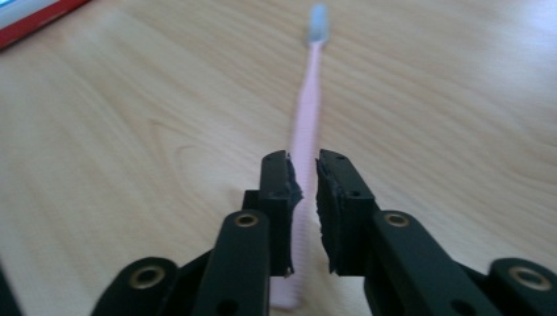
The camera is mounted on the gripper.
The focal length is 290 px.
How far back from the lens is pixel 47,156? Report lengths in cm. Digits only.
17.2
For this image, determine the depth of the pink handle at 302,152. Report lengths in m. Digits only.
0.155
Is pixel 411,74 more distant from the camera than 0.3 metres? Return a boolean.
False
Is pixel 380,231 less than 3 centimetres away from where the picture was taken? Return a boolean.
False
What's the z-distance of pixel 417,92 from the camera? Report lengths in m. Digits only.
0.168
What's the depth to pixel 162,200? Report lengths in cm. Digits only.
14.9
